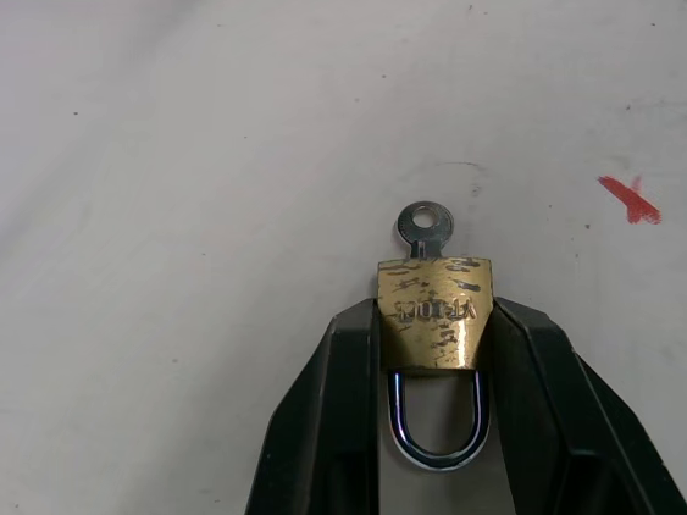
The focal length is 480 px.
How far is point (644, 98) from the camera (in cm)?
12.7
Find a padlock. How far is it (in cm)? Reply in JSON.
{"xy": [435, 298], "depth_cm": 9.1}
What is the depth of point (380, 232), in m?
0.116
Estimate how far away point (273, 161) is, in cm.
12.6
